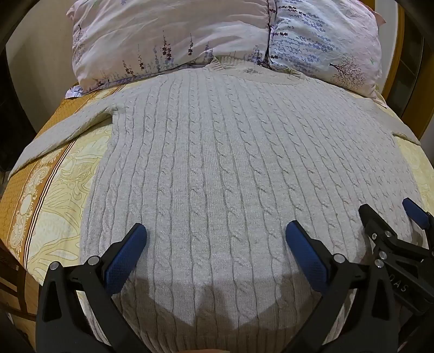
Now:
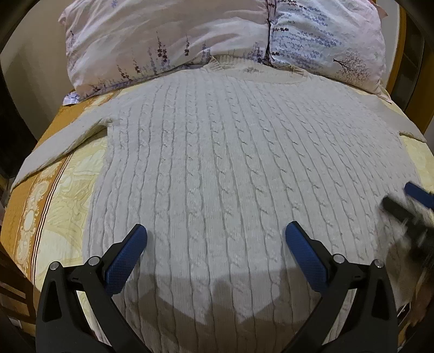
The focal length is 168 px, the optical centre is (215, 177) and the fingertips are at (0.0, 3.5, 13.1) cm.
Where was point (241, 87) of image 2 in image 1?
[240, 85]
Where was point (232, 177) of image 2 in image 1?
[232, 160]
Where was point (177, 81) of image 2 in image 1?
[180, 78]
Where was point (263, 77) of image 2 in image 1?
[262, 78]
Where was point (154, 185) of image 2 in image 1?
[157, 165]
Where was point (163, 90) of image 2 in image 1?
[167, 85]
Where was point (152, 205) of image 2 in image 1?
[155, 183]
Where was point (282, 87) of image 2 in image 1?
[280, 87]
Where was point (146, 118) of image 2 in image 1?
[151, 107]
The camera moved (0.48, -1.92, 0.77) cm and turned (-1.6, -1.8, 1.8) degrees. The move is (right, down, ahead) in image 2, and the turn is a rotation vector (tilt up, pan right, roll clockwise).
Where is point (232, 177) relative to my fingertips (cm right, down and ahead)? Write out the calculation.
In image 1: (232, 160)
Lens distortion: small
With the camera's turn undone = (232, 160) rotated by (1.6, 1.8, -1.8) degrees = (237, 155)
Disparity in y = 155 - 177 = -22 px
Pixels from centre = 155 - 177 = -22 px
Depth = (focal length * move down - pixels from centre * move ahead) / disparity = (168 * (-1.92) - (-22) * 0.77) / (-22) = (-322.56 - (-16.94)) / (-22) = -305.62 / (-22) = 13.9 cm
Right of the camera = (x - centre x) * depth / focal length = (232 - 215) * 13.9 / 168 = 1.4 cm
Down from the camera = (y - centre y) * depth / focal length = (177 - 177) * 13.9 / 168 = 0.0 cm
From the fingertips = (right, down, depth) - fingertips = (1.4, 0.0, 13.9) - (0.0, 3.5, 13.1) = (1.4, -3.5, 0.8) cm
Between the fingers? no
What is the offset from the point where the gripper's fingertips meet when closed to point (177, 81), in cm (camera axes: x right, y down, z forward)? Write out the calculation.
In image 1: (180, 78)
Lens distortion: too large to triangulate
Depth ≈ 24.4 cm
Right of the camera ≈ -6.5 cm
Down from the camera ≈ -16.0 cm
From the fingertips = (right, down, depth) - fingertips = (-6.5, -16.0, 24.4) - (0.0, 3.5, 13.1) = (-6.5, -19.5, 11.3) cm
Between the fingers? no
